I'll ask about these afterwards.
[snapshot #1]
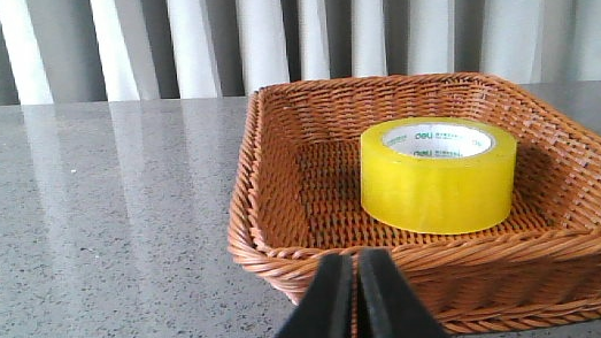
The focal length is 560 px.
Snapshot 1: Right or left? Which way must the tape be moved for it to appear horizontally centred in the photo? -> Left.
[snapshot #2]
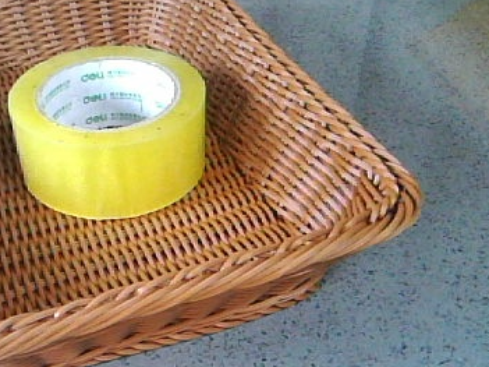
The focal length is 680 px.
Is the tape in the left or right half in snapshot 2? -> Left.
